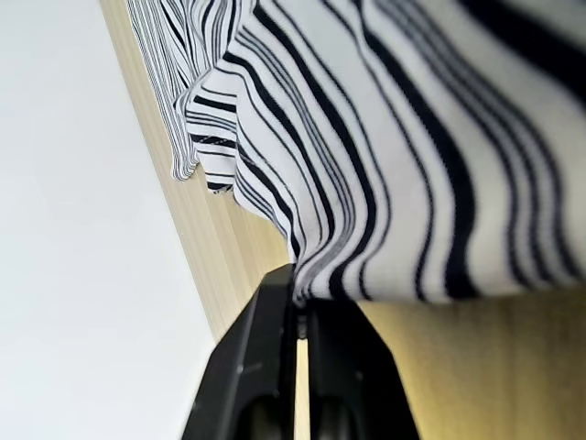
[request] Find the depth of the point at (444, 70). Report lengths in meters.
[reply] 0.068 m.
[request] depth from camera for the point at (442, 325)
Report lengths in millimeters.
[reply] 97 mm.
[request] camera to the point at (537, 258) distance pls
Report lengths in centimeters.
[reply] 6.8 cm.
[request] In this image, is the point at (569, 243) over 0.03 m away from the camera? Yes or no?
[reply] Yes.
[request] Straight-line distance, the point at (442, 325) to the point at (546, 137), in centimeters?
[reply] 6.4 cm.
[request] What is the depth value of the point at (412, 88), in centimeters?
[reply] 7.5 cm.
